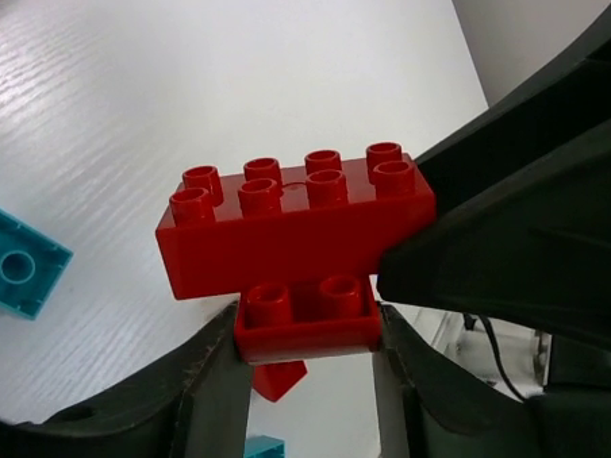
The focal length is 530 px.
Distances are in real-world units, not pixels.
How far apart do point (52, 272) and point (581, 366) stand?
0.38 meters

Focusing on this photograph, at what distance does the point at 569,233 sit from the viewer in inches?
4.30

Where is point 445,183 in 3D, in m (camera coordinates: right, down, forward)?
(0.040, -0.013, 0.149)

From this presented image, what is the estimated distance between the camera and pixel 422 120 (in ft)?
1.61

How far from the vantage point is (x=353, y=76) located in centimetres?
41.4

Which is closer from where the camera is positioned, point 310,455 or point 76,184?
point 76,184

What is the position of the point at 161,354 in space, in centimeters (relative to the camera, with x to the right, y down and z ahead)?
(-7.4, 6.5, 27.6)

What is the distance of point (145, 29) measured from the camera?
0.927ft

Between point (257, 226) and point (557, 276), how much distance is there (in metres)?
0.07

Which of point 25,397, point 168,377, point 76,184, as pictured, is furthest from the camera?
point 76,184

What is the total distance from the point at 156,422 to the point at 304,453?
1.008 ft

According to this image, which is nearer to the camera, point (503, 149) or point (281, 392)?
point (503, 149)

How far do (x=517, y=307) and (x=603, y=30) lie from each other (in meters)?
0.08

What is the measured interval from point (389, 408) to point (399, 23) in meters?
0.43

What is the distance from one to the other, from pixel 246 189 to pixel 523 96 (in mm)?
78

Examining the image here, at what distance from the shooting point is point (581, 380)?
0.40 m

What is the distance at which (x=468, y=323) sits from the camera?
49.5 centimetres

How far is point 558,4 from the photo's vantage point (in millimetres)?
556

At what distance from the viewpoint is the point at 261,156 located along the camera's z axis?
33.7cm

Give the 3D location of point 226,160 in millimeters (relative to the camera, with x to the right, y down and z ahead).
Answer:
(-46, -40, 316)

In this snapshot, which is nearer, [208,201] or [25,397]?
[208,201]

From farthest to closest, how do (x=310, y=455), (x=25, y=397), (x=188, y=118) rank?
(x=310, y=455) > (x=188, y=118) > (x=25, y=397)

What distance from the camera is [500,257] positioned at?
11.5cm
